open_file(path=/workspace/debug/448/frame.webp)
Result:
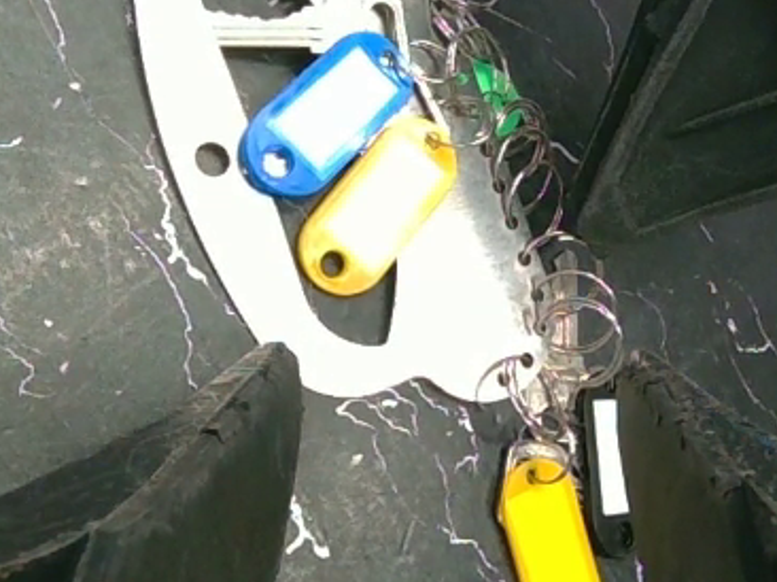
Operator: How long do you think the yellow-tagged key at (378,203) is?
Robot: 5.1 cm
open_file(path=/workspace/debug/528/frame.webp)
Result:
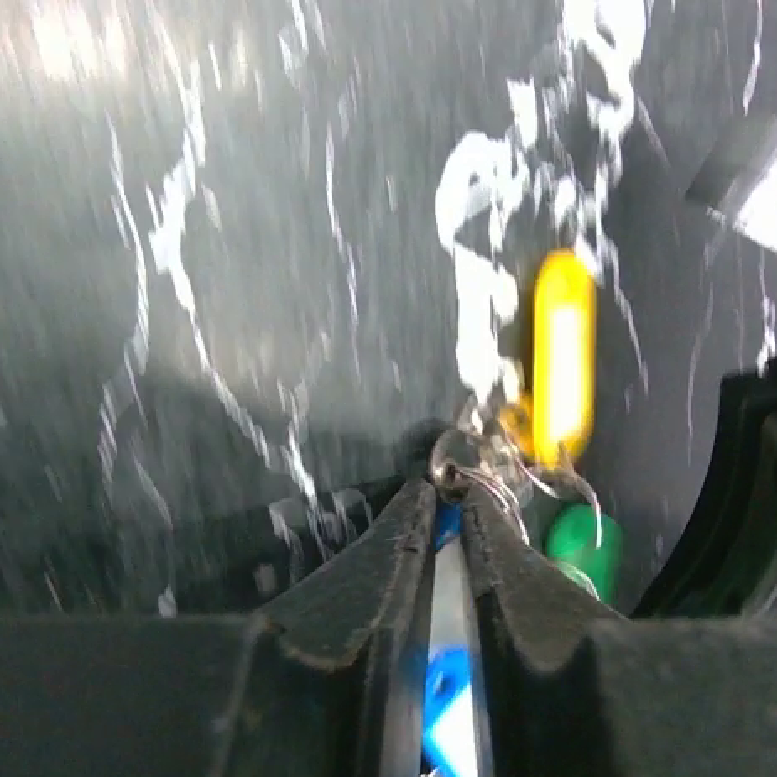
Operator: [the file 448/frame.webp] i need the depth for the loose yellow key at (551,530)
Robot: 22.6 cm
